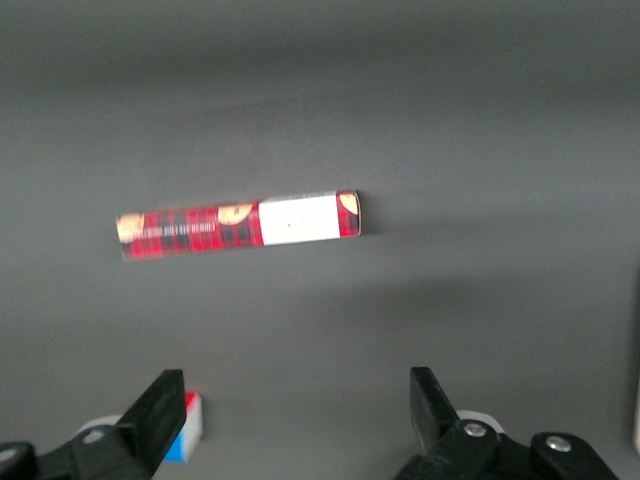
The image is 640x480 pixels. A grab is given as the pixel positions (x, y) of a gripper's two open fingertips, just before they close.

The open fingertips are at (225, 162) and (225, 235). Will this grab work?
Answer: No

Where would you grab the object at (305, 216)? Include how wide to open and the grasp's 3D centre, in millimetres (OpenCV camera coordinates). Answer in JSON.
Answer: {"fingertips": [[240, 192], [248, 252]], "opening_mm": 60, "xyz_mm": [-80, -23, 392]}

